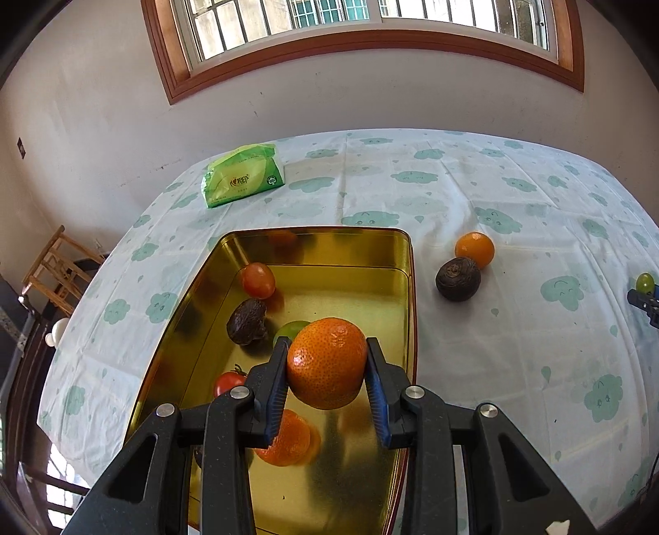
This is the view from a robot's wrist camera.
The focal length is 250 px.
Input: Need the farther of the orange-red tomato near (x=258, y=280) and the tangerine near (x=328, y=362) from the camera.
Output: orange-red tomato
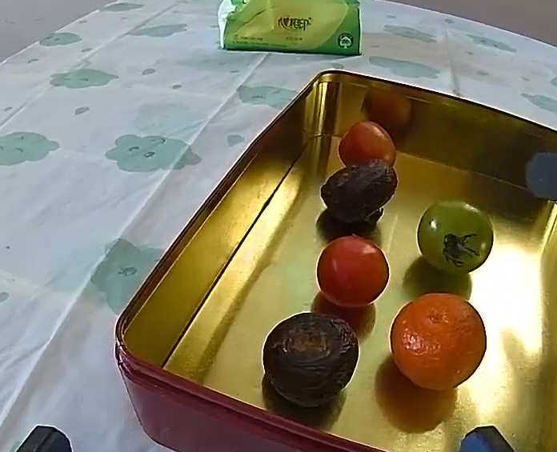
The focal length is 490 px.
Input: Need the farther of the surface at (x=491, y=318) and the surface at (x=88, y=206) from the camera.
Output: surface at (x=88, y=206)
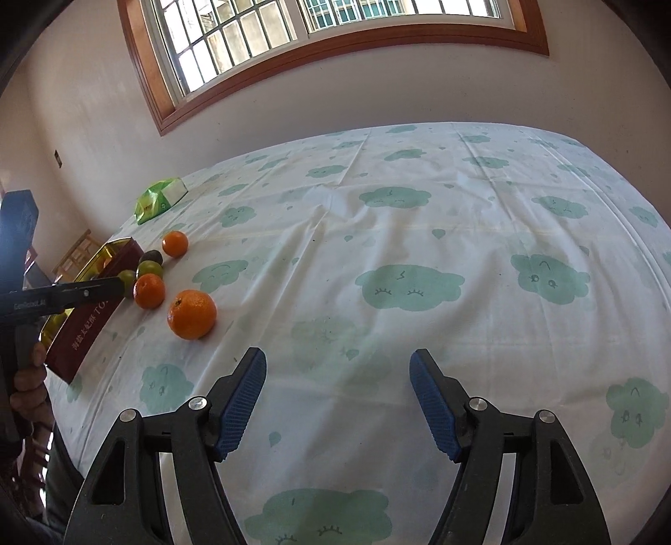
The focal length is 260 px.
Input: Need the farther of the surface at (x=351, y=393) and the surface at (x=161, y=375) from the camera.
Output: surface at (x=161, y=375)
